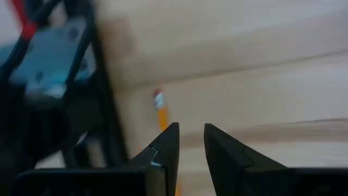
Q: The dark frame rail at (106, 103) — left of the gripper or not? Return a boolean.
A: True
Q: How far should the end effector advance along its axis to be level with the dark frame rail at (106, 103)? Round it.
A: Around 7 cm
